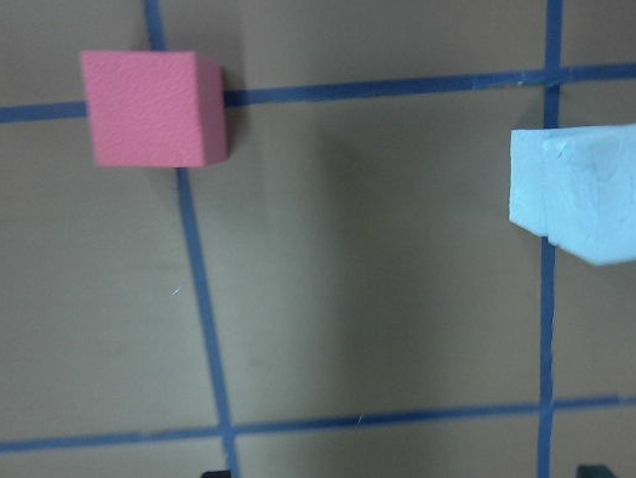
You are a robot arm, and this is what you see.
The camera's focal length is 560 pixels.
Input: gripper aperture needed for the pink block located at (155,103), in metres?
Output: 0.076 m
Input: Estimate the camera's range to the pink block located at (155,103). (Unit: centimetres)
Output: 29.8 cm
